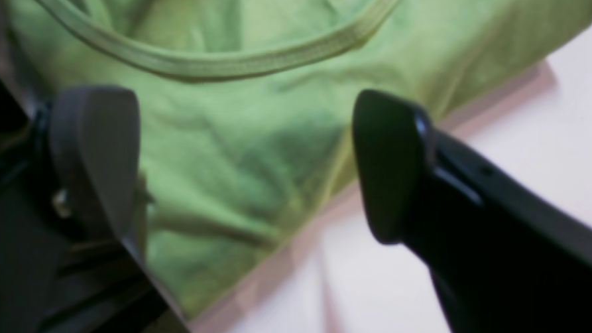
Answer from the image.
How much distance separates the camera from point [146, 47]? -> 13.8 centimetres
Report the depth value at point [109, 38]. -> 13.8 centimetres
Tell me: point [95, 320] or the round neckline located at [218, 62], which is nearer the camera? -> the round neckline located at [218, 62]
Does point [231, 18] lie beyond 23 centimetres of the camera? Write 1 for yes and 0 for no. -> 0
